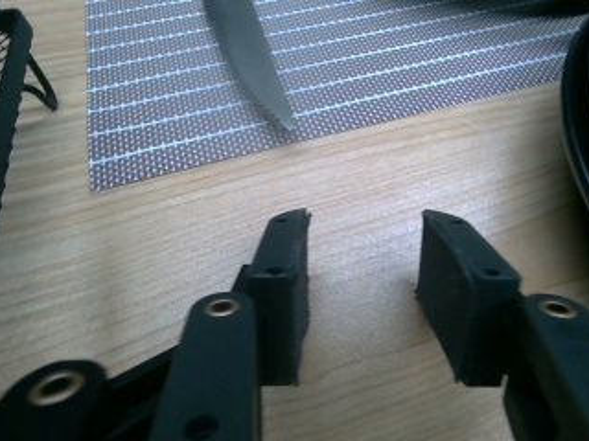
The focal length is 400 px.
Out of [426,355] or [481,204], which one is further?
[481,204]

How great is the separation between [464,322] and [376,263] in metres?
0.044

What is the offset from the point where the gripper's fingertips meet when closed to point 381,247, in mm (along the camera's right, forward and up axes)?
(7, 3, 0)

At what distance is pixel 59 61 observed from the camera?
169 millimetres

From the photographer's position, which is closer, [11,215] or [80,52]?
[11,215]

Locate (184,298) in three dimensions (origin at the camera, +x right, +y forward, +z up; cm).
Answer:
(-2.9, 11.1, -2.1)

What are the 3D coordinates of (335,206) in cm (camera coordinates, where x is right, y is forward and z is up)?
(1.3, 12.3, 0.4)

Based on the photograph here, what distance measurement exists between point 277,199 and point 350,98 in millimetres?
52

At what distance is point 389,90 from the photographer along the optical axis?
0.149 meters

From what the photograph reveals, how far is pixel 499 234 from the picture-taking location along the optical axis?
0.115m

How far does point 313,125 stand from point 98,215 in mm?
75

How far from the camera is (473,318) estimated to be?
68 mm

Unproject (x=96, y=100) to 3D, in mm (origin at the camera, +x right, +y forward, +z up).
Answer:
(-73, 155, 45)

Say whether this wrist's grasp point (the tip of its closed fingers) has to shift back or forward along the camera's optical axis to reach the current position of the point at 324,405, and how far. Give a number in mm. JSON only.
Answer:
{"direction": "back", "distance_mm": 18}

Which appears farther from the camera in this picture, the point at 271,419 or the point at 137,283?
the point at 137,283

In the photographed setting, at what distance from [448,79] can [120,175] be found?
0.124 meters

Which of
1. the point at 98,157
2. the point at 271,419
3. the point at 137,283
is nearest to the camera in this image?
the point at 271,419

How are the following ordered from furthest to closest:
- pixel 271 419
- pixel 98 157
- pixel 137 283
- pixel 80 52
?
pixel 80 52 > pixel 98 157 > pixel 137 283 > pixel 271 419

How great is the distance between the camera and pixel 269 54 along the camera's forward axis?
16.0 cm

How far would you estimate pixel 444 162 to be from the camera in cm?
13.0

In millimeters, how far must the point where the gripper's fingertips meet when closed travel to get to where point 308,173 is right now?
33

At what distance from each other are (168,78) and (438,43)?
0.364ft

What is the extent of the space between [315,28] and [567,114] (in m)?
0.110

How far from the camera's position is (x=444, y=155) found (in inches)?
5.18

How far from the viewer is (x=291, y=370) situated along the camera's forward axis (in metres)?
0.073

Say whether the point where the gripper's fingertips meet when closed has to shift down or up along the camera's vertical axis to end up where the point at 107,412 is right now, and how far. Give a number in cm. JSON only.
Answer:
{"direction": "down", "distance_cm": 1.9}

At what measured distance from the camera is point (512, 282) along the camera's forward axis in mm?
66
